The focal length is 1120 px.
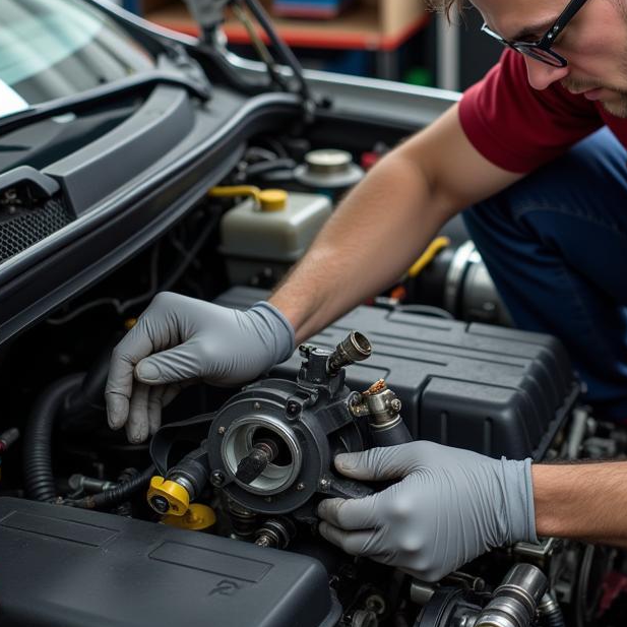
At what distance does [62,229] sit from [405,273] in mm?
636

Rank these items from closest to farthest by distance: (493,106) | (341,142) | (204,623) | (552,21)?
1. (204,623)
2. (552,21)
3. (493,106)
4. (341,142)

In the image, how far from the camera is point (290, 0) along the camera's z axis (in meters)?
3.59

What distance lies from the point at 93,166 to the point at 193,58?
677mm

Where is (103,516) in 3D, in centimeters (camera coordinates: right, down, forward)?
(-21, 20, 116)

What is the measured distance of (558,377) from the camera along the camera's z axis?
1.40 metres

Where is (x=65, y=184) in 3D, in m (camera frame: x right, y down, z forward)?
(-0.30, -0.16, 1.37)

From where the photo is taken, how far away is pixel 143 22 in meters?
1.97

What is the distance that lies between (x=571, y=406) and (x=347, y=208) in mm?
441

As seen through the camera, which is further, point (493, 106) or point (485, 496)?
point (493, 106)

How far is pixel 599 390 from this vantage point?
5.69 ft

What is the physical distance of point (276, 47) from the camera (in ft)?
6.64

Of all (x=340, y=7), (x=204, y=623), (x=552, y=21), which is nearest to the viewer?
(x=204, y=623)

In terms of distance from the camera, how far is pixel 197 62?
2.04 metres

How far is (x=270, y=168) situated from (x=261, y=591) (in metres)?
1.01

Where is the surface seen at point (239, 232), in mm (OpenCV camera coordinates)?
(-111, -122, 1694)

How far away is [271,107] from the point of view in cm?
192

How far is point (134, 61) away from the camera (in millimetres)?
1803

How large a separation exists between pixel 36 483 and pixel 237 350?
0.87 ft

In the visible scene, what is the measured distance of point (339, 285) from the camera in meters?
1.54

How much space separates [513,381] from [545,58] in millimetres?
377

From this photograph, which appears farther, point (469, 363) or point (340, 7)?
point (340, 7)
